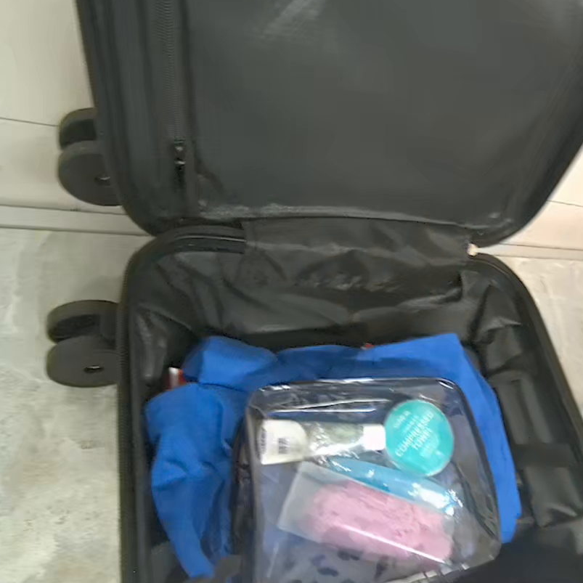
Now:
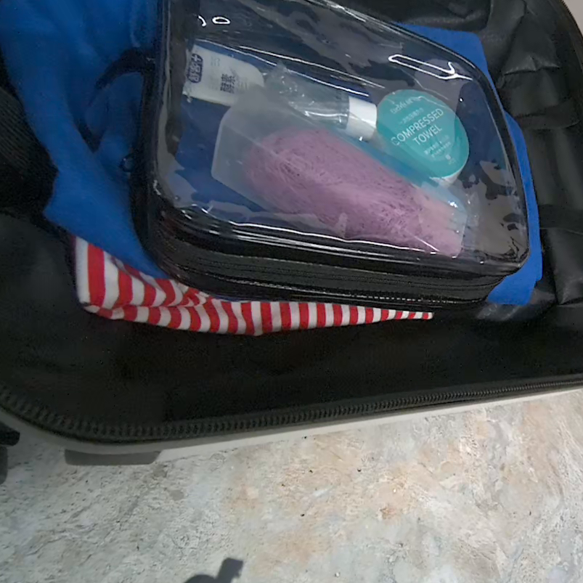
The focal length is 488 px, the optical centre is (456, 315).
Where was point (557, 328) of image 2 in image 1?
[540, 545]
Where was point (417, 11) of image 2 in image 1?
[407, 299]
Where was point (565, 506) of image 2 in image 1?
out of view
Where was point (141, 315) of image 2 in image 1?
out of view
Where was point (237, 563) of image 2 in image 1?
out of view
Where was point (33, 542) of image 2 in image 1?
out of view
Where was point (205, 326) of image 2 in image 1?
out of view
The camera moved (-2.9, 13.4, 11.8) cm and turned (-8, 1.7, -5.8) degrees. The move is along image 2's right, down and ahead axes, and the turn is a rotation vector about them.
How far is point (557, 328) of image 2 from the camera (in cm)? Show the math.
In image 1: (540, 545)
Lens distortion: small, but non-square pixels can throw off triangulation
Depth: about 37.0 cm
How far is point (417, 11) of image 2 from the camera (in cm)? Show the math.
In image 1: (407, 299)
Lens distortion: small, but non-square pixels can throw off triangulation
Depth: about 37.9 cm
